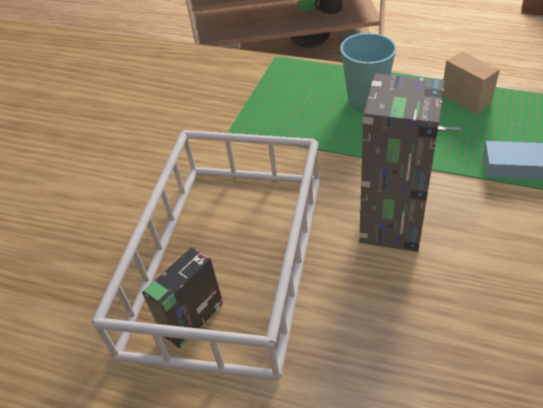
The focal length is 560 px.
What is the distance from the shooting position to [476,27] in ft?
7.043

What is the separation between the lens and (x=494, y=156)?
734mm

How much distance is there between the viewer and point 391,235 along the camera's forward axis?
0.663 m

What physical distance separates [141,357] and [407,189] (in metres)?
0.333

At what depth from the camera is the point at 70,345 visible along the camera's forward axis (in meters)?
0.634

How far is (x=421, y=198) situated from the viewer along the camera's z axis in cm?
60.5

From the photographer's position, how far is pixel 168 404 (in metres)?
0.575

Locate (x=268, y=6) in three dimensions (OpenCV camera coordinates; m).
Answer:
(-0.009, -0.726, 2.079)

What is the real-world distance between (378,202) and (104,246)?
0.348 m

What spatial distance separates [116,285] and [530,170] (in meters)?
0.534

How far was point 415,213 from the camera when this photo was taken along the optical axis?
625 mm

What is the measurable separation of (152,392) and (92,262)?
19.9 centimetres

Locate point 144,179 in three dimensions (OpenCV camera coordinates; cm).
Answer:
(-17.7, -3.5, 80.6)

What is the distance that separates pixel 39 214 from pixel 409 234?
48.6 centimetres

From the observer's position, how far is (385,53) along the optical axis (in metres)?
0.836

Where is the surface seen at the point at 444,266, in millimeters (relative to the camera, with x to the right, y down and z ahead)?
(205, 74, 655)

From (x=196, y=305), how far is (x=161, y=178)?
170 mm

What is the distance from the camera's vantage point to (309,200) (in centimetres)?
72.1
